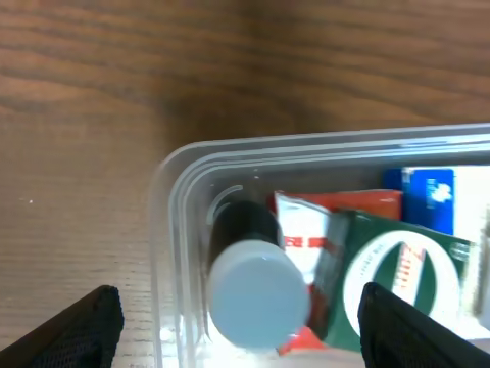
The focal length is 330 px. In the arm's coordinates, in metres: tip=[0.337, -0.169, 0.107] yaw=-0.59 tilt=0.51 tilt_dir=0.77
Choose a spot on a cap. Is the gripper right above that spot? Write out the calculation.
Cap: pixel (257, 294)
Spot straight below the gripper: (227, 298)
Error right in the picture ≈ 0.009 m
Error up in the picture ≈ 0.000 m
Picture right, in the arm's axes = (cos(yaw), sin(yaw)) = (cos(-0.59), sin(-0.59)) = (0.831, -0.556)
Picture up, in the arm's axes = (-sin(yaw), cos(yaw)) = (0.556, 0.831)
Move = error right × picture right + error up × picture up = 0.009 × (0.831, -0.556) + 0.000 × (0.556, 0.831) = (0.007, -0.005) m
New position = tip + move = (0.337, -0.169) + (0.007, -0.005) = (0.344, -0.174) m
Length of the move = √(0.007² + (-0.005)²) = 0.009 m
Lined up (within 0.02 m)? 0.009 < 0.02, so yes
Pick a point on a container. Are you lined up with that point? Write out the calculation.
Container: pixel (326, 163)
Spot straight below the gripper: (227, 298)
Error right in the picture ≈ 0.077 m
Error up in the picture ≈ 0.053 m
Picture right, in the arm's axes = (cos(yaw), sin(yaw)) = (cos(-0.59), sin(-0.59)) = (0.831, -0.556)
Picture up, in the arm's axes = (-sin(yaw), cos(yaw)) = (0.556, 0.831)
Move = error right × picture right + error up × picture up = 0.077 × (0.831, -0.556) + 0.053 × (0.556, 0.831) = (0.093, 0.001) m
New position = tip + move = (0.337, -0.169) + (0.093, 0.001) = (0.430, -0.168) m
Length of the move = √(0.093² + 0.001²) = 0.093 m
Lined up (within 0.02 m)? 0.093 ≥ 0.02, so no
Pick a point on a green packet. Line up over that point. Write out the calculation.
Green packet: pixel (385, 250)
Spot straight below the gripper: (227, 298)
Error right in the picture ≈ 0.082 m
Error up in the picture ≈ 0.005 m
Picture right, in the arm's axes = (cos(yaw), sin(yaw)) = (cos(-0.59), sin(-0.59)) = (0.831, -0.556)
Picture up, in the arm's axes = (-sin(yaw), cos(yaw)) = (0.556, 0.831)
Move = error right × picture right + error up × picture up = 0.082 × (0.831, -0.556) + 0.005 × (0.556, 0.831) = (0.071, -0.041) m
New position = tip + move = (0.337, -0.169) + (0.071, -0.041) = (0.408, -0.210) m
Length of the move = √(0.071² + (-0.041)²) = 0.082 m
Lined up already (within 0.02 m)? 0.082 ≥ 0.02, so no
